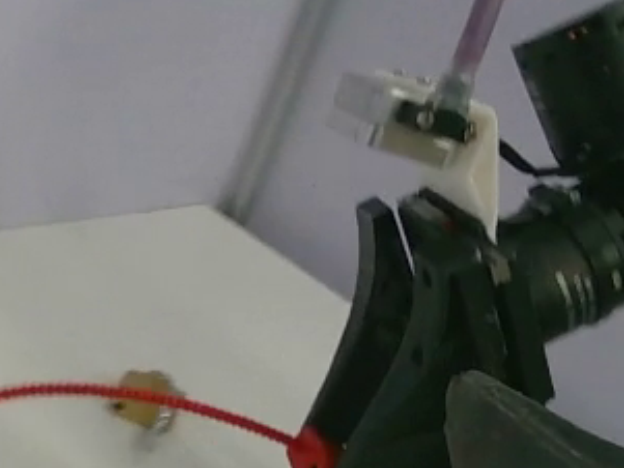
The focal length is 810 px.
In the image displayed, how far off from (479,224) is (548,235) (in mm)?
39

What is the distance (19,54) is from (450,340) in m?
0.478

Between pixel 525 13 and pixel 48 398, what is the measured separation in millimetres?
577

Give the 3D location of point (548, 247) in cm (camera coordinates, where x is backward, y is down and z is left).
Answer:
(-33.6, 0.6, -9.4)

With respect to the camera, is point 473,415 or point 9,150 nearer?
point 473,415

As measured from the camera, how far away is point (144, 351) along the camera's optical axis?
64.7 centimetres

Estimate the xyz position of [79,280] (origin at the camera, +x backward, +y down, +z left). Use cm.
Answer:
(-70.4, 4.2, 20.8)

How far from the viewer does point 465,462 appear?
0.143 meters

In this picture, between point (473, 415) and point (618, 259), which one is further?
point (618, 259)

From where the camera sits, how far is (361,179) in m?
0.931

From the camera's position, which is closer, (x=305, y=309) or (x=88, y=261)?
(x=88, y=261)

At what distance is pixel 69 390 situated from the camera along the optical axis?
551 mm

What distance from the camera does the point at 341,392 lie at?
0.361 metres

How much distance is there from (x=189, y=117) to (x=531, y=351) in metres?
0.607

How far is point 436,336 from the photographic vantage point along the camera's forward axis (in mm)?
309

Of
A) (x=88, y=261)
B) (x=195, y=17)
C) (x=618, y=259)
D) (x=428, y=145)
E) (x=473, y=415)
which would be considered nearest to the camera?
(x=473, y=415)

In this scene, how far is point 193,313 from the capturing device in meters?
0.732

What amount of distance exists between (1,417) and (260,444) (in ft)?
0.630

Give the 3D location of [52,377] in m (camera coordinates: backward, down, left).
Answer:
(-0.567, 0.105, 0.189)

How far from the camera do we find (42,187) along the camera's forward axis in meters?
0.741

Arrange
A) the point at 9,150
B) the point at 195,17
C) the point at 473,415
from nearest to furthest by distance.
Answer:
1. the point at 473,415
2. the point at 9,150
3. the point at 195,17

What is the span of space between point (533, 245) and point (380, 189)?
585 millimetres

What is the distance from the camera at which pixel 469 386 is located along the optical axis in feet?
0.471
